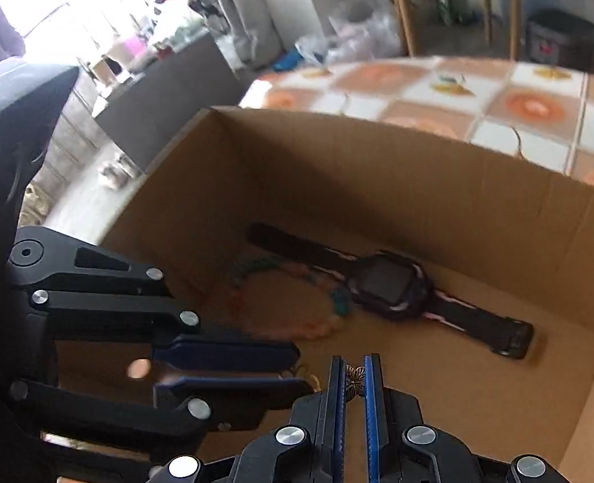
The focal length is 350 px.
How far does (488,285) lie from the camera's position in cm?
19.6

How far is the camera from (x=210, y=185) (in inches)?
10.00

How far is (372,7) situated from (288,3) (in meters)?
0.357

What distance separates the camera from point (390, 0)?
1242 millimetres

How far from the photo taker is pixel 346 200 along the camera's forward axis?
9.02 inches

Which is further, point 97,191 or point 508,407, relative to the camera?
point 97,191

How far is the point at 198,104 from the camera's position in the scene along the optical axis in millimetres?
1278

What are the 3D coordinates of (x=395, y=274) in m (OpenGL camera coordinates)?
(0.061, -0.020, -0.212)

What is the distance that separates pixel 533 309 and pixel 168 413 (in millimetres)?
203

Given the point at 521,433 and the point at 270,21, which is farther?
the point at 270,21

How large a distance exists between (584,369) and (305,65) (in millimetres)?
1476

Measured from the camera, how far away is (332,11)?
1276 mm

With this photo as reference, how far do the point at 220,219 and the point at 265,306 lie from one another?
7.6 cm

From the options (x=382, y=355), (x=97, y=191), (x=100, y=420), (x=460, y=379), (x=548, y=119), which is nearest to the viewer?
(x=100, y=420)

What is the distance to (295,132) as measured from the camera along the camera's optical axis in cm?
20.5

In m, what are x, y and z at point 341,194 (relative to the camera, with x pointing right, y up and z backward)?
(0.028, 0.031, -0.228)

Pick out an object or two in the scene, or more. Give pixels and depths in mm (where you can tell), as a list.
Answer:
- beaded bracelet (293, 300)
- small bronze butterfly charm (354, 382)
- black watch (390, 286): 209 mm

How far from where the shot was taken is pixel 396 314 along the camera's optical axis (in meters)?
0.202
